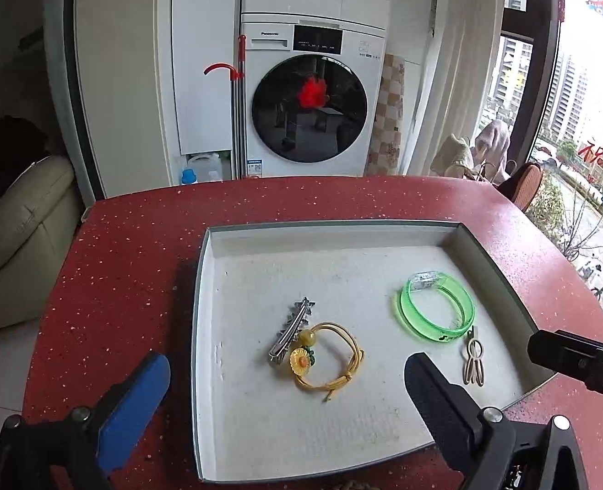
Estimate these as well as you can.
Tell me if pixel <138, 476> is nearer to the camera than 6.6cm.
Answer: No.
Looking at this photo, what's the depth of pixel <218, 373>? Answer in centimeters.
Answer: 18.0
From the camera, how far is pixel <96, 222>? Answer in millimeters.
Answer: 311
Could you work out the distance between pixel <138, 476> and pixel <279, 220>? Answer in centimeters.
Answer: 29.4
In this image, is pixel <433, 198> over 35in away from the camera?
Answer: No.
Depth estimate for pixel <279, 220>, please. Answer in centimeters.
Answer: 33.4
